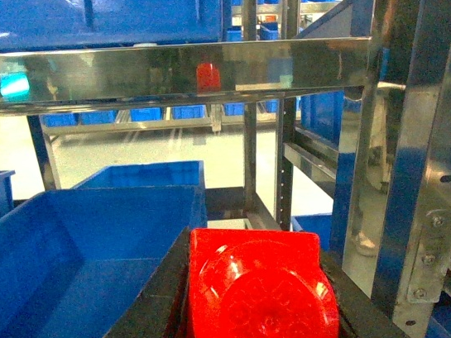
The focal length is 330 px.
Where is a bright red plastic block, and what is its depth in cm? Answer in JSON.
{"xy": [261, 296], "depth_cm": 6.6}
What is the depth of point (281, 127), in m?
1.006
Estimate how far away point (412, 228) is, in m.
0.365
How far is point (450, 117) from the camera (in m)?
0.318
